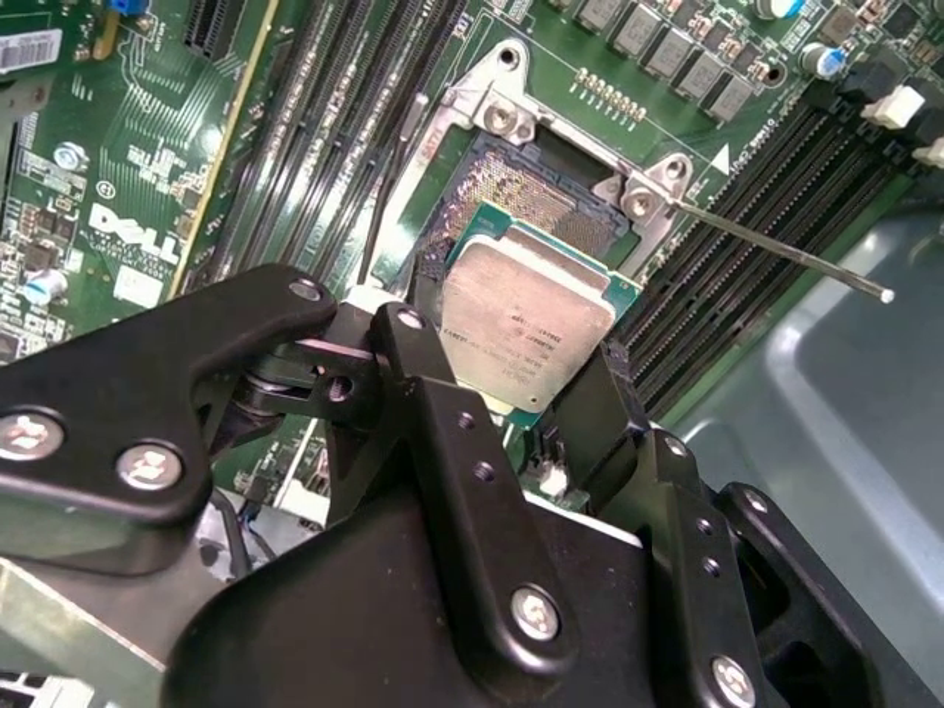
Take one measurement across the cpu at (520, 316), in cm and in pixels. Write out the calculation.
True size ≈ 4.4 cm
Edges: (445, 273), (589, 355)
Apparent size = √((589 - 445)² + (355 - 273)²) = 166 px
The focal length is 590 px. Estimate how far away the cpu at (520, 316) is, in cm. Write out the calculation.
Distance = focal length · true size / apparent size = 590 · 4.4 / 166 = 15.6 cm
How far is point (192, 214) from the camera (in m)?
0.17
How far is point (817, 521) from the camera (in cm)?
15.2
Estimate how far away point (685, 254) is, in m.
0.17
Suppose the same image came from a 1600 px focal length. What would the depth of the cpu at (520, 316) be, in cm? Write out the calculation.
Distance = focal length · true size / apparent size = 1600 · 4.4 / 166 = 42.4 cm
